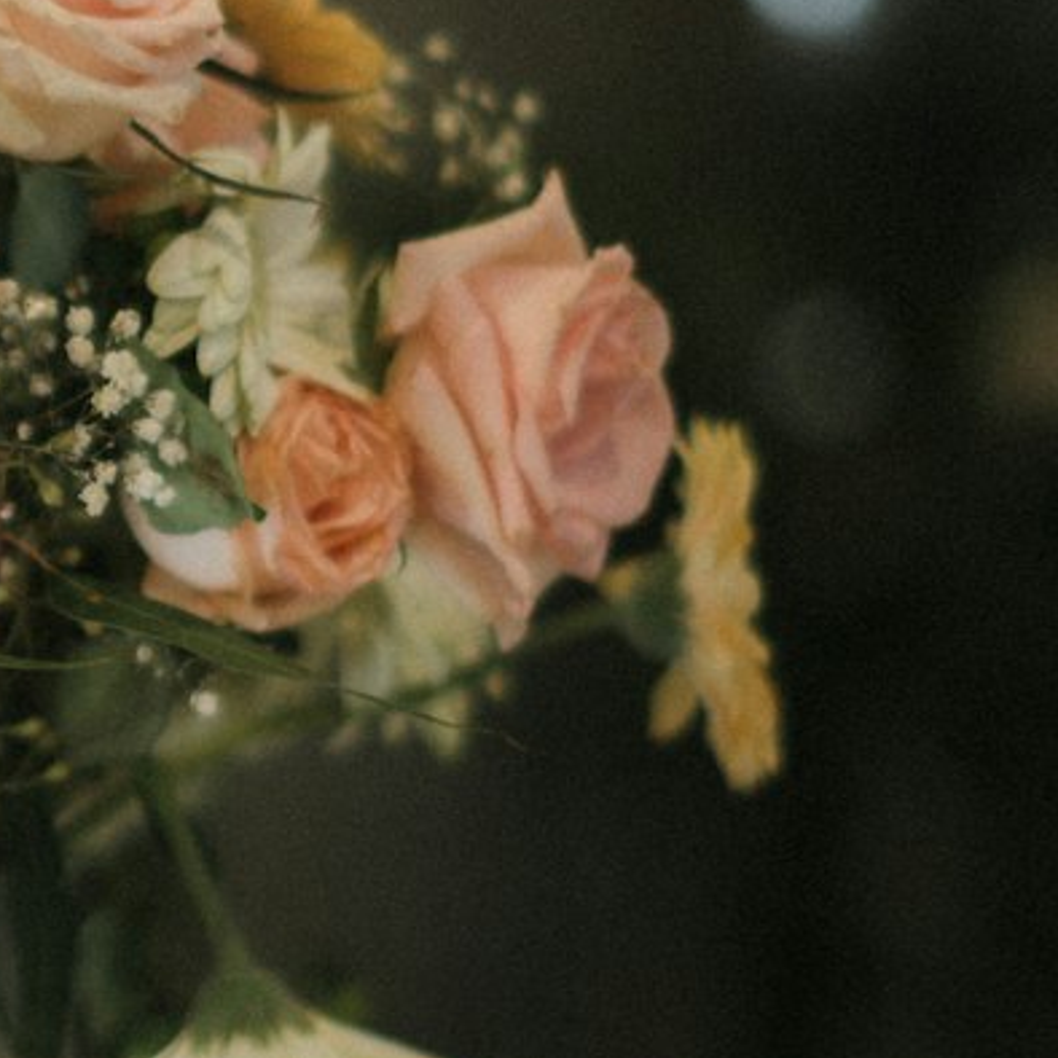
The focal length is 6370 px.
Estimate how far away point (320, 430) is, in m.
1.39
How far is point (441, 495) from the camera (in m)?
1.41
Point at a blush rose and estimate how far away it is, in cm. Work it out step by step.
Pixel: (524, 401)
Edges: (519, 637), (551, 170)
Size in the image = sqrt((551 - 519)^2 + (637 - 170)^2) = 468 px
Physical size ≈ 10.4 cm
Depth = focal length * physical size / size in the image = 6370 * 10.4 / 468 = 141.6 cm
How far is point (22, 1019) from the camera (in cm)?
147.2
